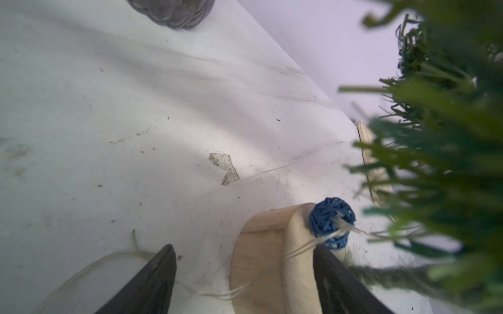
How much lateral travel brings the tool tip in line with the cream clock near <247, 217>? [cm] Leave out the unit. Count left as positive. no cream clock in this image
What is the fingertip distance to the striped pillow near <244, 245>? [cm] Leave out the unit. can't see any striped pillow
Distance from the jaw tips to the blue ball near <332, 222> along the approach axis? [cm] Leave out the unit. 1.7
